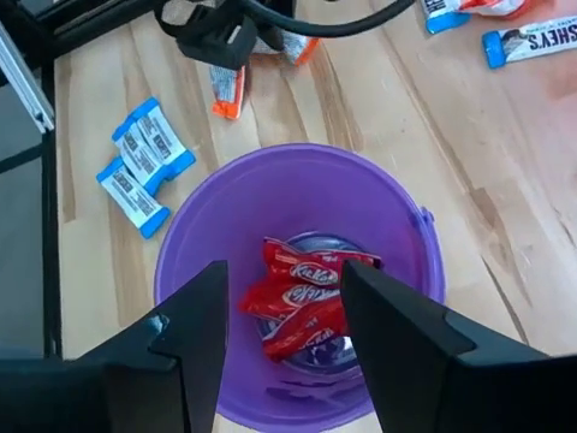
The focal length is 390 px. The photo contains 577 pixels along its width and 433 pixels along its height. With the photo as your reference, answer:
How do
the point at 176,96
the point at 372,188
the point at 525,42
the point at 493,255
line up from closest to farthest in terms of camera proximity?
the point at 372,188
the point at 493,255
the point at 525,42
the point at 176,96

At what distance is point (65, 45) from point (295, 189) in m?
0.41

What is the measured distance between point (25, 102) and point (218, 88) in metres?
0.24

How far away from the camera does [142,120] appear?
0.40 m

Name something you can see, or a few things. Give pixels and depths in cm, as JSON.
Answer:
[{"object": "purple cup", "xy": [400, 194], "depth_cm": 19.4}]

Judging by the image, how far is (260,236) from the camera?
0.922 ft

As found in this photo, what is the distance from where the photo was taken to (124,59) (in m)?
0.44

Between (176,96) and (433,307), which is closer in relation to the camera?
(433,307)

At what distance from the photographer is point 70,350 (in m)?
0.34

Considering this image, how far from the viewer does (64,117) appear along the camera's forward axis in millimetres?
440

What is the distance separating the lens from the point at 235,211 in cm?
24.6

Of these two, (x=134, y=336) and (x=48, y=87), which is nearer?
(x=134, y=336)

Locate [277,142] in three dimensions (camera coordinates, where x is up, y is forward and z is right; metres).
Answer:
(0.067, 0.356, -0.011)

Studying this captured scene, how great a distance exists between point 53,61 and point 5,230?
1409 mm

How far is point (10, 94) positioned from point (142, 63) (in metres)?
0.20

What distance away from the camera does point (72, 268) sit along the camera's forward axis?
0.37 metres

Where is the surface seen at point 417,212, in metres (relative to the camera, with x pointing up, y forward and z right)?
(0.002, 0.189, 0.060)

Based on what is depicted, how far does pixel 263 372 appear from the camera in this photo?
0.25 meters
